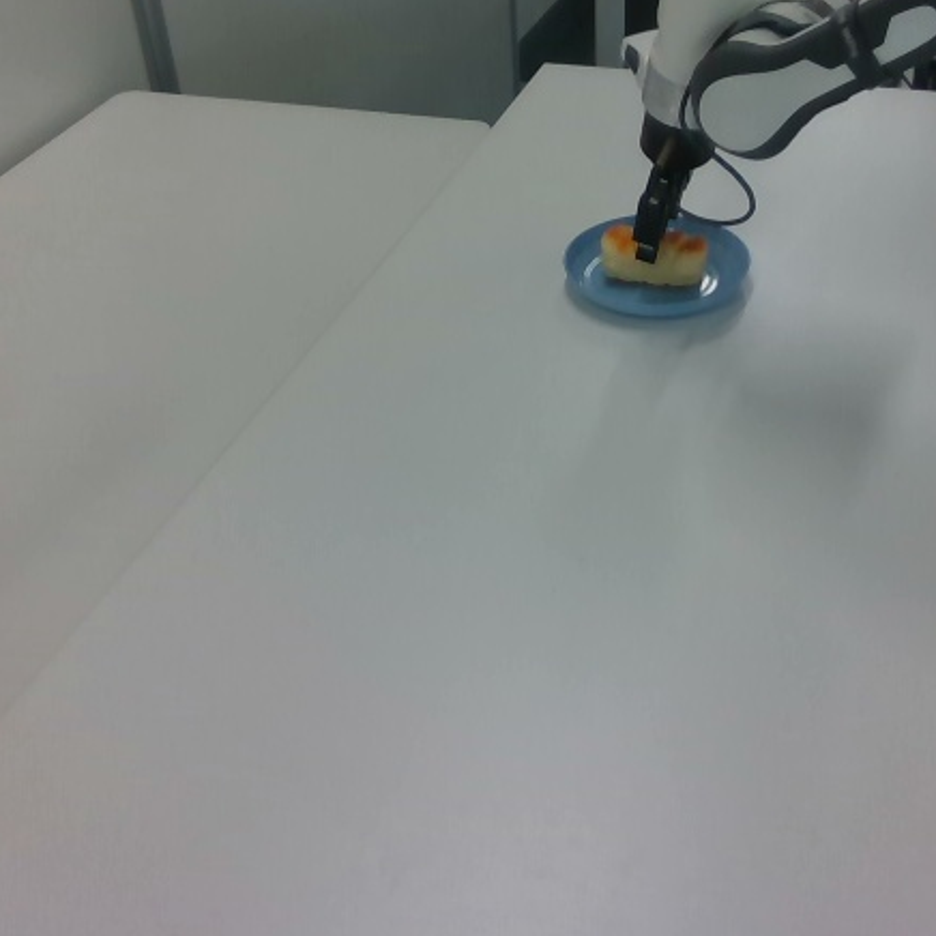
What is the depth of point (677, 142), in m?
1.243
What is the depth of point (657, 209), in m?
1.270
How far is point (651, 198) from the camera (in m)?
1.270
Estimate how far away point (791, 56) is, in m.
1.025
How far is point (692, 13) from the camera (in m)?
1.130
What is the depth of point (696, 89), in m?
1.094
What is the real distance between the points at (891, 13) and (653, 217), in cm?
35.8
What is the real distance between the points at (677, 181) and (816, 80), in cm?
28.3
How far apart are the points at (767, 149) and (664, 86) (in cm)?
15.4
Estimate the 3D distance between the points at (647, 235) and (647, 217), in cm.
2.6
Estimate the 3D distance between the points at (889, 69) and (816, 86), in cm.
5.7
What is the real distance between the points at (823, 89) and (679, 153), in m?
0.238
